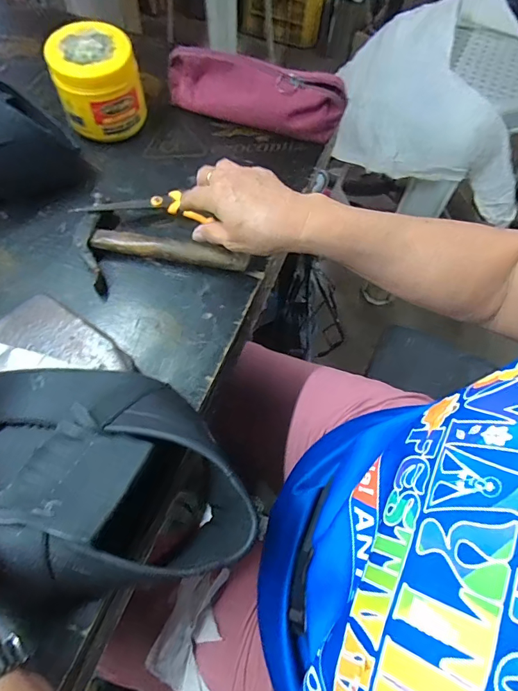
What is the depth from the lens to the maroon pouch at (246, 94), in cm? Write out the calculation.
Edge pixels: (168, 75), (343, 112)
Physical size across the view ≈ 22.7 cm
Size in the image = √((343 - 168)² + (112 - 75)²) = 179 px
Focal length ≈ 420 px
Depth = focal length · physical size / size in the image = 420 · 22.7 / 179 = 53.3 cm
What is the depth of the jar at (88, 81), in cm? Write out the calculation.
Edge pixels: (77, 20), (119, 142)
Physical size across the view ≈ 15.5 cm
Size in the image = √((119 - 77)² + (142 - 20)²) = 129 px
Depth = focal length · physical size / size in the image = 420 · 15.5 / 129 = 50.5 cm
